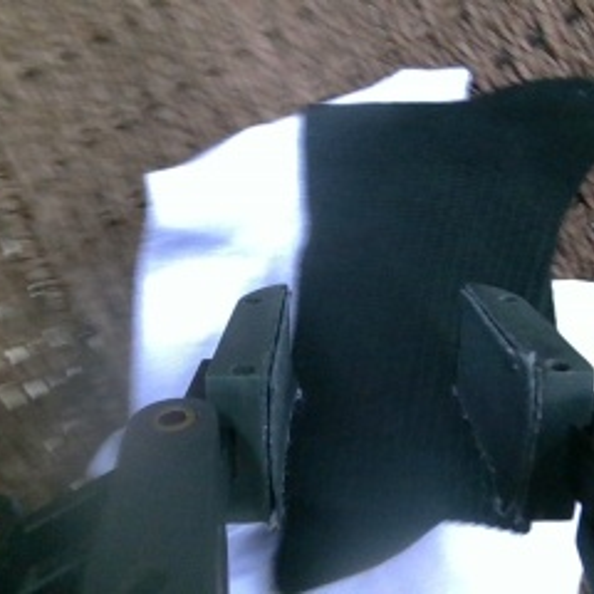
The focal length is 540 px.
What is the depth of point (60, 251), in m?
0.175
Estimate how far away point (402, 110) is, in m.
0.161
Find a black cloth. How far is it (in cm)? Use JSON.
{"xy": [444, 179], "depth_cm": 16.4}
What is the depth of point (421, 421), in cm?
14.6
